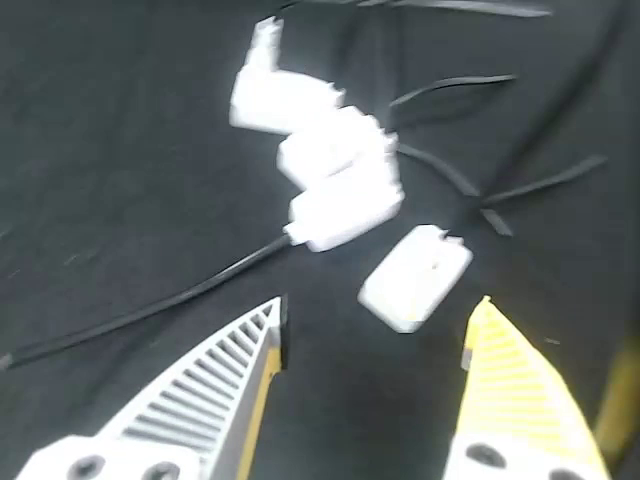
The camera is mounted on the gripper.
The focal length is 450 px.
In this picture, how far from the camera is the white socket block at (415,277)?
It's 203 mm away.
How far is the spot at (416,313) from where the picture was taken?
201 mm, roughly.
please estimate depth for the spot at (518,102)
Its depth is about 304 mm.
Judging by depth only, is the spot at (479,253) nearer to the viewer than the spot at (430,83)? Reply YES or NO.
YES.
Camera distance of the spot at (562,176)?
Depth: 276 mm.
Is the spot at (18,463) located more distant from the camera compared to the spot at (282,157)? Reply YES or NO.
NO.
